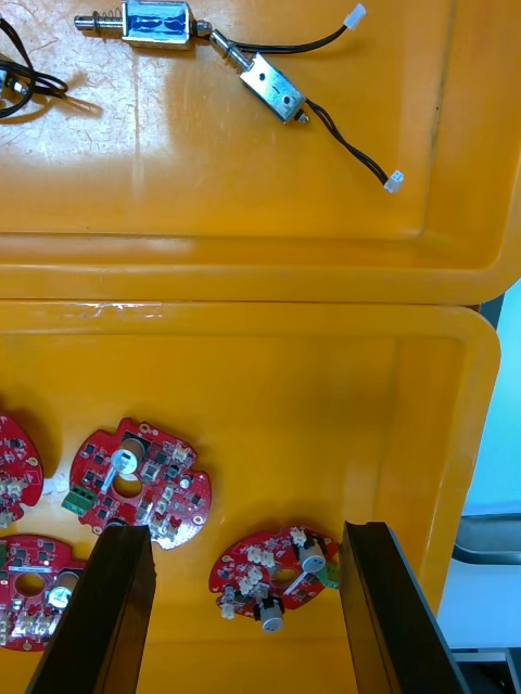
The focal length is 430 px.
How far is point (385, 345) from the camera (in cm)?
25.4
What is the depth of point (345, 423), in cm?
27.0
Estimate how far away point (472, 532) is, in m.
0.289
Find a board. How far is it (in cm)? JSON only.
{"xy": [272, 574], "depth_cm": 29.5}
